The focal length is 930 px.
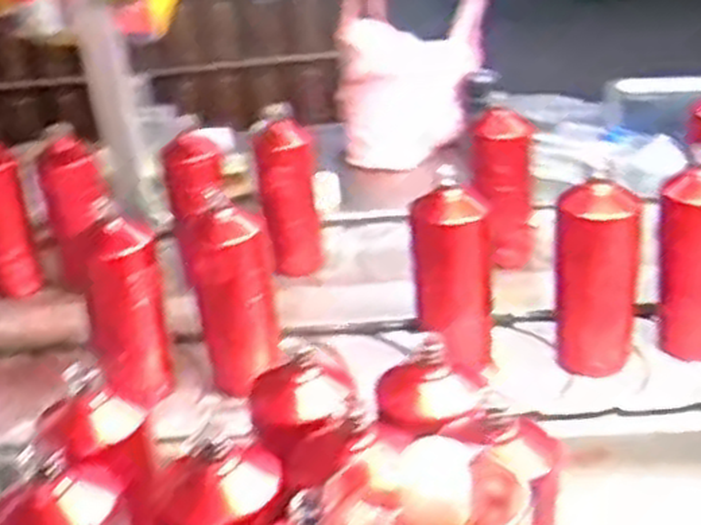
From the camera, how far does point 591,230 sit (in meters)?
0.91

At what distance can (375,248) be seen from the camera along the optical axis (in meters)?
1.22

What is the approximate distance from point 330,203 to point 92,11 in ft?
1.39

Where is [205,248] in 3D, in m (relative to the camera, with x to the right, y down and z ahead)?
(-0.140, -0.014, 0.903)

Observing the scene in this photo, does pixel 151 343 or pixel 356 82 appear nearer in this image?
pixel 151 343

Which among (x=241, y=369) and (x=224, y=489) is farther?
(x=241, y=369)

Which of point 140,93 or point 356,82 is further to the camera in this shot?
point 356,82

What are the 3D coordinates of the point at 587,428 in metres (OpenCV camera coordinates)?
(0.221, 0.156, 0.873)

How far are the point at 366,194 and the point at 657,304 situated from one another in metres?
0.69

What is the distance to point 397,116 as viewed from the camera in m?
1.63

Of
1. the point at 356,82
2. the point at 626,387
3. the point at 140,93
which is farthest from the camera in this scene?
the point at 356,82

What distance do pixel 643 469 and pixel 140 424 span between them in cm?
47.0

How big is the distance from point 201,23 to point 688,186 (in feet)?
4.79

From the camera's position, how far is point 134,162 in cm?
134.8

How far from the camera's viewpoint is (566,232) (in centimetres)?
91.6

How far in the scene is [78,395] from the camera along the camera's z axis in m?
0.67

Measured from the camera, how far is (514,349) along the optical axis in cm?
105.0

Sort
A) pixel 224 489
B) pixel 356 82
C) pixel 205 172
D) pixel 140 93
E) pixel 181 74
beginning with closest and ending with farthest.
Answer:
pixel 224 489 < pixel 205 172 < pixel 140 93 < pixel 356 82 < pixel 181 74

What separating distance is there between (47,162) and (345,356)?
43.5cm

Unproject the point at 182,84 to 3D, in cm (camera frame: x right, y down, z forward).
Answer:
(-41.3, -43.9, 229.1)

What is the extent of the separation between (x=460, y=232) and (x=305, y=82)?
1349 millimetres

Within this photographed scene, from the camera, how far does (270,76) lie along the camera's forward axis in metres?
2.20

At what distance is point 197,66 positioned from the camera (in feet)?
7.29
